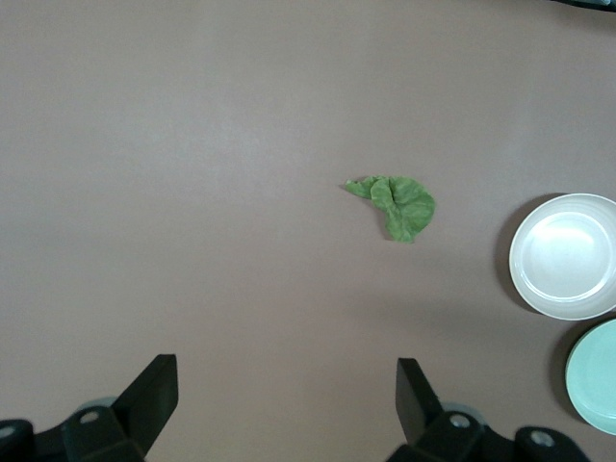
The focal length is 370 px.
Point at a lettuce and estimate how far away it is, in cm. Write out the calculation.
Location: (397, 204)
Edge pixels: (373, 176), (422, 229)
Size in pixels = sqrt((422 - 373)^2 + (229 - 176)^2) = 72 px
True size: about 11.6 cm
Depth = focal length * true size / size in pixels = 370 * 11.6 / 72 = 59.6 cm
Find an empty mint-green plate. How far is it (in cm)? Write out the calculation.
Location: (594, 375)
Edge pixels: (590, 329), (590, 423)
Size in pixels = 423 - 329 = 94 px
True size: about 15.3 cm
Depth = focal length * true size / size in pixels = 370 * 15.3 / 94 = 60.2 cm
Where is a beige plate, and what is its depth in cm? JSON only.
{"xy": [566, 255], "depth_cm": 58.8}
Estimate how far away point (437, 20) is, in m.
0.575
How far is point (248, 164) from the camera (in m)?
0.612
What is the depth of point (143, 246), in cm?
63.5
